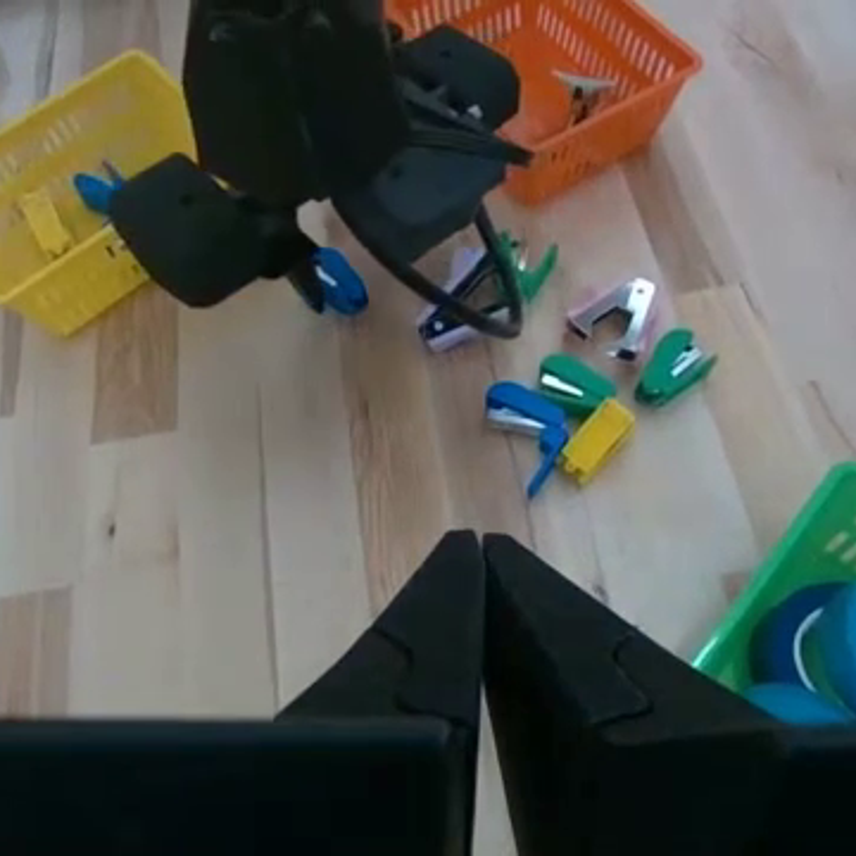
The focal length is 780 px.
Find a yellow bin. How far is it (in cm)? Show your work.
Position in the image: (112, 122)
Edges: (28, 115), (135, 287)
Apparent size = √((135 − 28)² + (287 − 115)²) = 203 px
Physical size ≈ 11.8 cm
Distance from the camera = focal length × physical size ÷ apparent size = 780 × 11.8 ÷ 203 = 45.3 cm
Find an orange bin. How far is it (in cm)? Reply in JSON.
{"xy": [578, 36], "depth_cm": 46.7}
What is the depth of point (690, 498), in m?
0.355
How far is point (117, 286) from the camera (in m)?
0.424
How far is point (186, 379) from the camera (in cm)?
40.9
